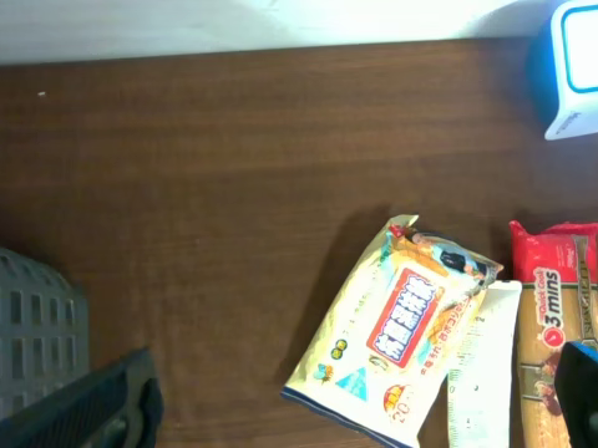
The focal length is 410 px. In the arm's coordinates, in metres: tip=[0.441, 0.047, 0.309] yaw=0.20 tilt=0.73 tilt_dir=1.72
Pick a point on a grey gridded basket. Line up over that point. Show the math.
Grey gridded basket: pixel (25, 356)
Where the gripper would land: (344, 344)
Error right in the picture ≈ -0.236 m
Error up in the picture ≈ -0.010 m
Picture right, in the arm's axes = (cos(yaw), sin(yaw)) = (cos(0.20), sin(0.20)) = (0.980, 0.199)
Picture up, in the arm's axes = (-sin(yaw), cos(yaw)) = (-0.199, 0.980)
Move = error right × picture right + error up × picture up = -0.236 × (0.980, 0.199) + (-0.010) × (-0.199, 0.980) = (-0.229, -0.057) m
New position = tip + move = (0.441, 0.047) + (-0.229, -0.057) = (0.212, -0.010) m
Distance to move = √((-0.229)² + (-0.057)²) = 0.236 m
Lined up before the move (within 0.02 m)? 0.236 ≥ 0.02, so no
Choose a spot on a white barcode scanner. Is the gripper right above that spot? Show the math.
White barcode scanner: pixel (581, 57)
Where the gripper would land: (344, 344)
Error right in the picture ≈ 0.235 m
Error up in the picture ≈ 0.284 m
Picture right, in the arm's axes = (cos(yaw), sin(yaw)) = (cos(0.20), sin(0.20)) = (0.980, 0.199)
Picture up, in the arm's axes = (-sin(yaw), cos(yaw)) = (-0.199, 0.980)
Move = error right × picture right + error up × picture up = 0.235 × (0.980, 0.199) + 0.284 × (-0.199, 0.980) = (0.174, 0.325) m
New position = tip + move = (0.441, 0.047) + (0.174, 0.325) = (0.615, 0.372) m
Distance to move = √(0.174² + 0.325²) = 0.369 m
Lined up (within 0.02 m)? 0.369 ≥ 0.02, so no
